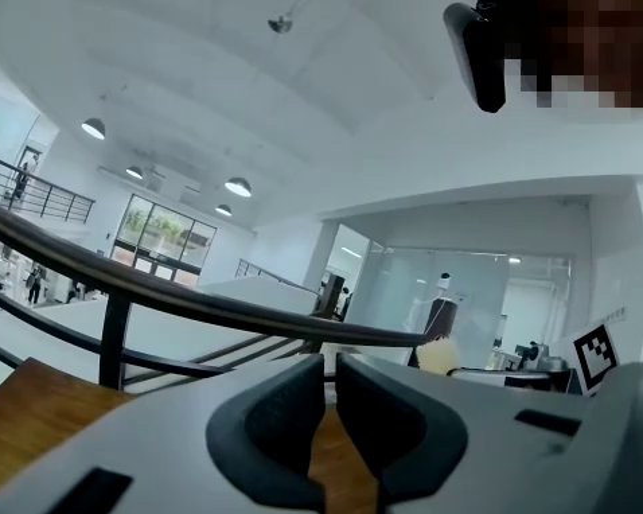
Q: Depth check: which is nearer the camera, pixel (471, 300) or pixel (193, 136)?
A: Pixel (471, 300), I think.
Q: From the camera's point of view, is pixel (277, 86) more than 200 cm away? True or false?
A: true
Q: depth from camera for pixel (428, 226)
(in centimeters)
A: 361 cm, roughly.
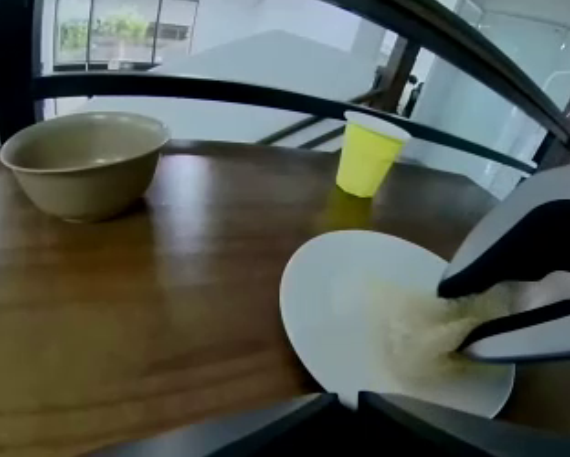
Q: Depth check: which is nearer the camera, pixel (194, 269) or pixel (269, 339)?
A: Pixel (269, 339), I think.
Q: From the camera's point of view, is pixel (203, 264) more than 30 cm away? True or false?
A: false
Q: depth from camera for pixel (486, 359)
(in centimeters)
A: 10 cm, roughly.
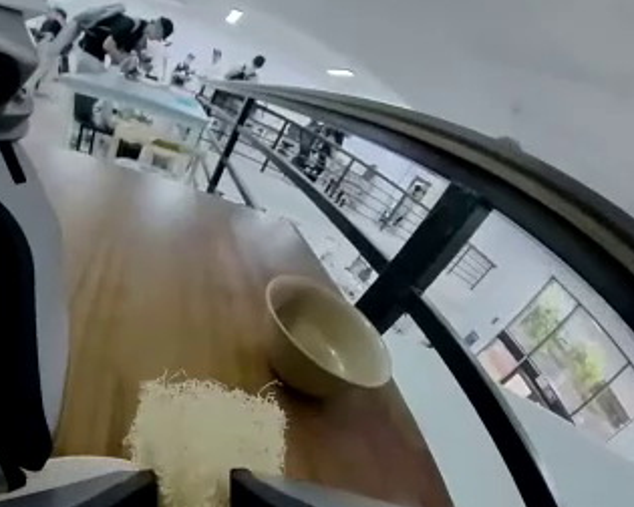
Q: Depth check: which is nearer the camera, pixel (274, 268) or pixel (174, 304)?
A: Pixel (174, 304), I think.
Q: From the camera's point of view, is pixel (238, 441) more than 30 cm away? True or false?
A: false
Q: depth from camera for pixel (139, 312)
(in centimeters)
A: 20 cm, roughly.
